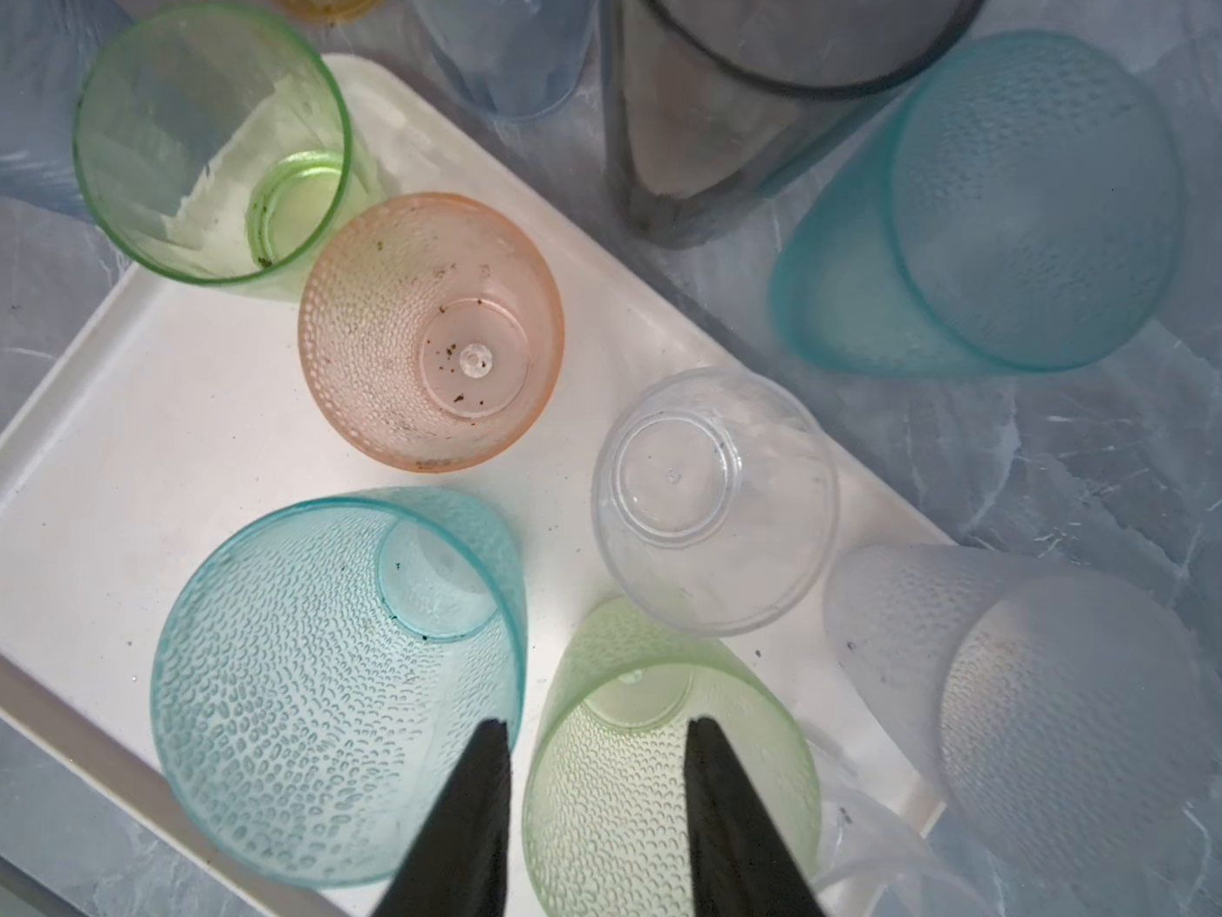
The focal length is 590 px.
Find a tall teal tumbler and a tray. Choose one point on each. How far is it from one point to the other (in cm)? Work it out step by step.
Tall teal tumbler: pixel (985, 250), depth ~ 14.8 cm
Tray: pixel (170, 433), depth ~ 23.5 cm
Offset in the image plane ~ 27.3 cm
Depth offset = 23.5 - 14.8 = 8.7 cm
Total distance = sqrt(offset in the image plane**2 + depth offset**2) = sqrt(27.3**2 + 8.7**2) = 28.7 cm
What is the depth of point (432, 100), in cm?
24.8
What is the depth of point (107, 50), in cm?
15.9
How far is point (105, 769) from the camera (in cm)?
22.4
